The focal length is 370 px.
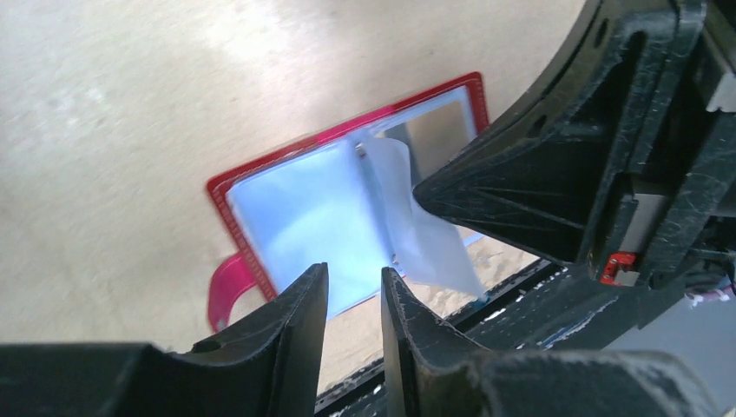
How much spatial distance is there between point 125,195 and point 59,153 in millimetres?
28

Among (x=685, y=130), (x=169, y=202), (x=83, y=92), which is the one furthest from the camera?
(x=169, y=202)

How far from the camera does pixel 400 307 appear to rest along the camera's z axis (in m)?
0.10

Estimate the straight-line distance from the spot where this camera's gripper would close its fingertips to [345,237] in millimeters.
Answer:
62

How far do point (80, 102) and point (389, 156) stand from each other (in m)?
0.14

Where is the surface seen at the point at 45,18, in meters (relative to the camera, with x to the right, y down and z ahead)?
(-0.122, -0.072, 0.137)

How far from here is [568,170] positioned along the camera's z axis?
0.14m

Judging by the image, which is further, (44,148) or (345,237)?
(345,237)

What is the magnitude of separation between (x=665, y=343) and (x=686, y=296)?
6.1cm

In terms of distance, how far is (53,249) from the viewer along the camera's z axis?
0.16 metres

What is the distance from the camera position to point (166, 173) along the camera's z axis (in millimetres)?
168

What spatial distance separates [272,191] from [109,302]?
0.09 meters

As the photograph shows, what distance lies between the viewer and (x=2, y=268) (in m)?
0.16

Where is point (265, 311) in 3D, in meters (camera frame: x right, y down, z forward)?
(-0.028, 0.025, 0.095)

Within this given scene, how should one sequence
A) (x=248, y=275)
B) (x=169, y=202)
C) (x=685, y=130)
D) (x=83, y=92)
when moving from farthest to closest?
(x=248, y=275) > (x=169, y=202) > (x=83, y=92) > (x=685, y=130)

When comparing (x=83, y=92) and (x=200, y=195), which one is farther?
(x=200, y=195)

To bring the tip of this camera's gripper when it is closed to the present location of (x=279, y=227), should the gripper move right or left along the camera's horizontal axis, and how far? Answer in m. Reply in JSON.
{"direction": "left", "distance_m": 0.041}

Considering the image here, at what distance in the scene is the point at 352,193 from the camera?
202mm

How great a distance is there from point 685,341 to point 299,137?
47.9 centimetres

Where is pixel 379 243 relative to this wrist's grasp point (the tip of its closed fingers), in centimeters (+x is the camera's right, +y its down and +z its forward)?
(1.1, -0.6, 7.0)

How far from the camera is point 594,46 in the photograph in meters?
0.10

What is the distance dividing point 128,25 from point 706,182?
205 mm

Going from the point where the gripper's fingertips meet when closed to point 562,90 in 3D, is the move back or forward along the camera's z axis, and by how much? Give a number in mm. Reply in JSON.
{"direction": "back", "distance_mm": 30}

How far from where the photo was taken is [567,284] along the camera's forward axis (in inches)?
11.95

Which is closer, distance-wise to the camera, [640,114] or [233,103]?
[640,114]

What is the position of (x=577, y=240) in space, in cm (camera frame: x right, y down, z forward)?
(8.3, 1.1, 15.0)

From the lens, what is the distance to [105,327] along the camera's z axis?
0.587ft
